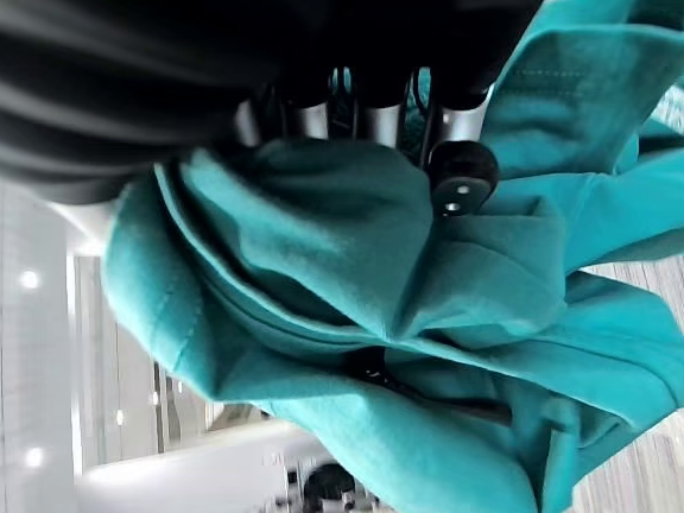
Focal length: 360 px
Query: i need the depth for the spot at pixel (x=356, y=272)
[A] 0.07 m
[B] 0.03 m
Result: A
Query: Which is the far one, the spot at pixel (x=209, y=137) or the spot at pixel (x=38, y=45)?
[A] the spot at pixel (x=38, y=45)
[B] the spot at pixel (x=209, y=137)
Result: B
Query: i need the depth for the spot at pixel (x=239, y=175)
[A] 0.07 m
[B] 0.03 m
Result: A
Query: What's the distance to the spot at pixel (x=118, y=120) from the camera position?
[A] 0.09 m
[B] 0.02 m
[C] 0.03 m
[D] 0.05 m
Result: D
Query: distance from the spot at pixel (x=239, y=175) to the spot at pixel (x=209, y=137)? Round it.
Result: 0.01 m.
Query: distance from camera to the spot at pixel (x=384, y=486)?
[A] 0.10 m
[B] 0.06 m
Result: A
